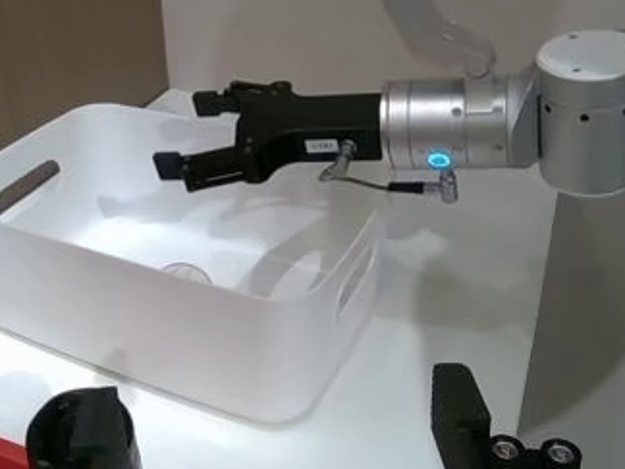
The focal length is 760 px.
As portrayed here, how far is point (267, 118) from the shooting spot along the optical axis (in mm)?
493

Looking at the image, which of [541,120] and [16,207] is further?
[16,207]

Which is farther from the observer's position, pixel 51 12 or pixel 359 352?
pixel 51 12

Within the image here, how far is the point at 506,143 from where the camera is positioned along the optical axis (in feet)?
1.453

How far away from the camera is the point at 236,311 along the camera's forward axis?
1.455 feet

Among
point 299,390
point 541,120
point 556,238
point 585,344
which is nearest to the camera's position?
point 541,120

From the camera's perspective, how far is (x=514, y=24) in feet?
2.448

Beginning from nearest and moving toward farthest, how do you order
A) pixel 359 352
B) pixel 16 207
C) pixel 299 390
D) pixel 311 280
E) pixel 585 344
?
pixel 299 390, pixel 359 352, pixel 311 280, pixel 16 207, pixel 585 344

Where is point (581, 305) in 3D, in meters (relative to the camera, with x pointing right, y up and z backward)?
(0.312, -0.081, -0.928)

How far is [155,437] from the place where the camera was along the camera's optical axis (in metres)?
0.501

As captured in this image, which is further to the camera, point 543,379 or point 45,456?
point 543,379

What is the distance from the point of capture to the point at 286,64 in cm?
85.9

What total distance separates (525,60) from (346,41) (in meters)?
0.187

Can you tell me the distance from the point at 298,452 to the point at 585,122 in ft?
0.859

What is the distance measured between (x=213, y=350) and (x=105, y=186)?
0.895 feet

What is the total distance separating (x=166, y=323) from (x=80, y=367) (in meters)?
0.114

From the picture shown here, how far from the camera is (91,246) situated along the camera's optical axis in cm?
67.7

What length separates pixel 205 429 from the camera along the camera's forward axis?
19.96 inches

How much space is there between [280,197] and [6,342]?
24.6 cm

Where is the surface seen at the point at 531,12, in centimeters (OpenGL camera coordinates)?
(21.1, 21.5, -73.4)

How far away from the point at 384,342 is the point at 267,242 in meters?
0.147

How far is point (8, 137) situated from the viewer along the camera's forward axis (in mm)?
698

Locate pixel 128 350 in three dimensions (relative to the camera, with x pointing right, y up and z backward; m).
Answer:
(-0.126, -0.078, -0.518)
